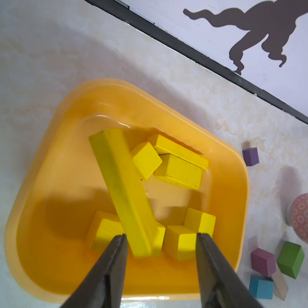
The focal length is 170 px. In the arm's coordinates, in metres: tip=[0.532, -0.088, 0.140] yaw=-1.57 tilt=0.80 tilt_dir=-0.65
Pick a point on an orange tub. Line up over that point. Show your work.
Orange tub: pixel (31, 191)
Going straight down, the gripper lands at: (107, 210)
Offset right in the image: about -0.064 m
Offset up in the image: about 0.025 m
Image right, in the arm's axes = (cos(yaw), sin(yaw)) = (cos(-1.57), sin(-1.57)) = (0.001, -1.000)
Image up, in the arm's axes = (-sin(yaw), cos(yaw)) = (1.000, 0.001)
Move = offset right * image right + offset up * image up = -0.064 * (0.001, -1.000) + 0.025 * (1.000, 0.001) = (0.025, 0.064) m
Target = tip + move = (0.532, -0.088) + (0.025, 0.064) = (0.557, -0.024) m
Distance to move = sqrt(0.025^2 + 0.064^2) = 0.069 m
Lined up before the move (within 0.02 m)? 0.069 >= 0.02, so no
